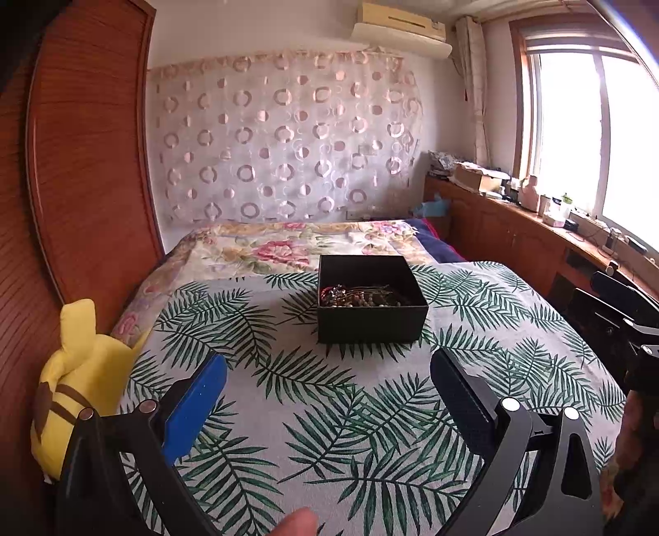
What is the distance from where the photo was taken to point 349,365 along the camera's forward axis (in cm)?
27.4

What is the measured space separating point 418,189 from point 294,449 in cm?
238.5

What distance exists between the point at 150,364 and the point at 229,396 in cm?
12.5

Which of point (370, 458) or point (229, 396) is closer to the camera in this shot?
point (370, 458)

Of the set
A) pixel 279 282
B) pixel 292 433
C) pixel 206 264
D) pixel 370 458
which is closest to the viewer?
pixel 370 458

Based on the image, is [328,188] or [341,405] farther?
[328,188]

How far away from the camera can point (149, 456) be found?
0.136ft

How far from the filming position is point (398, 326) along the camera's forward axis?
0.286 metres

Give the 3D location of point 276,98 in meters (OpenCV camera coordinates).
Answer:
(-0.417, -1.440, 1.591)

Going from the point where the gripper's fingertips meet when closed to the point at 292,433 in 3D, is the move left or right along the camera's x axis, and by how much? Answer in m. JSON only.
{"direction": "left", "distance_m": 0.033}

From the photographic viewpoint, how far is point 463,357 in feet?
0.892

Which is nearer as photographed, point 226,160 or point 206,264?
point 206,264

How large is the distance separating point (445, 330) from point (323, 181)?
1.945m

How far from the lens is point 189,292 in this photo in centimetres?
39.0

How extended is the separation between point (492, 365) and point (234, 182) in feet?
6.938

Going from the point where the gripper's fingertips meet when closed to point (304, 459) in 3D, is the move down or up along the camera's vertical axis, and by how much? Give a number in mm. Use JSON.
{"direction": "down", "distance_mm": 119}

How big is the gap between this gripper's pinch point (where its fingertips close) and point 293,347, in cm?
17.8

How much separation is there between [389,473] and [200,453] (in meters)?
0.170

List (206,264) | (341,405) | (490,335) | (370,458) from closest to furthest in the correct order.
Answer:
(370,458)
(341,405)
(490,335)
(206,264)

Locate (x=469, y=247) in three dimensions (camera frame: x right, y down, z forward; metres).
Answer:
(1.051, -0.252, 1.679)

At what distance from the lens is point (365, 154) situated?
6.380 ft

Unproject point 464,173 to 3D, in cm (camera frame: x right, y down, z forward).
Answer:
(103.3, -82.2, 161.5)

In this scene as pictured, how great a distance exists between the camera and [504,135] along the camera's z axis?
1.449 m

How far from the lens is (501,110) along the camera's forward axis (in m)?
1.374

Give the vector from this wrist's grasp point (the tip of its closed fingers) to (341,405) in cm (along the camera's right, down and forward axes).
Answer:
(1.2, 8.8, 9.8)

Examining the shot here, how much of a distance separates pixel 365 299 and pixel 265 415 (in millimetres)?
200

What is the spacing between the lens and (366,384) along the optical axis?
0.251m
